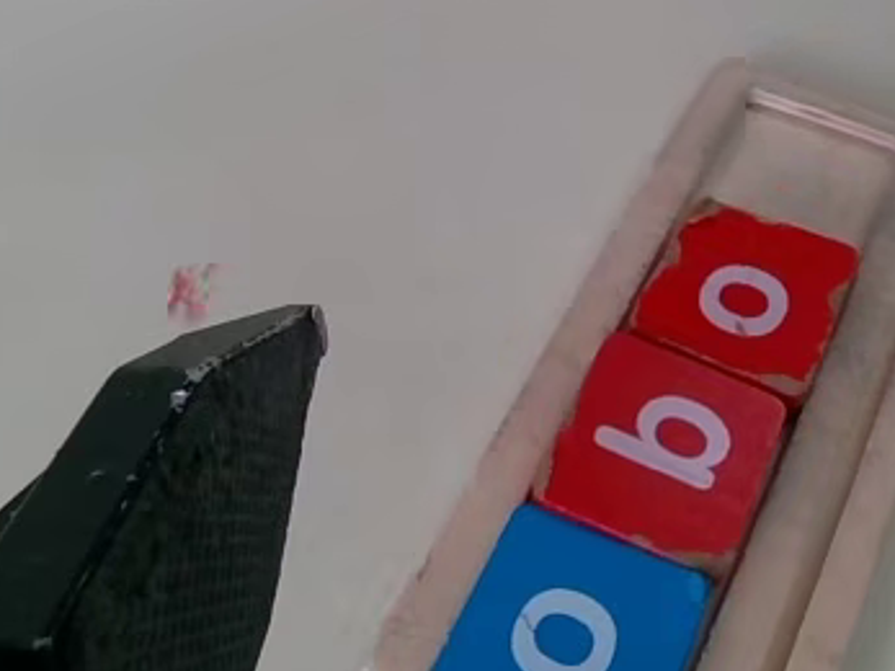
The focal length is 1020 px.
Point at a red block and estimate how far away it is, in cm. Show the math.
Location: (749, 290)
Opposite edges: (665, 253), (831, 330)
Size in the image = sqrt((831 - 665)^2 + (330 - 253)^2) = 183 px
Physical size: about 3.1 cm
Distance = focal length * physical size / size in the image = 1020 * 3.1 / 183 = 17.3 cm
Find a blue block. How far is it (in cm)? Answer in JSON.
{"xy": [576, 630], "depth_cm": 14.3}
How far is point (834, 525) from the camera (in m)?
0.16
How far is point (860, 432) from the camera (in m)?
0.17
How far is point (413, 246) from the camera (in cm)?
19.0
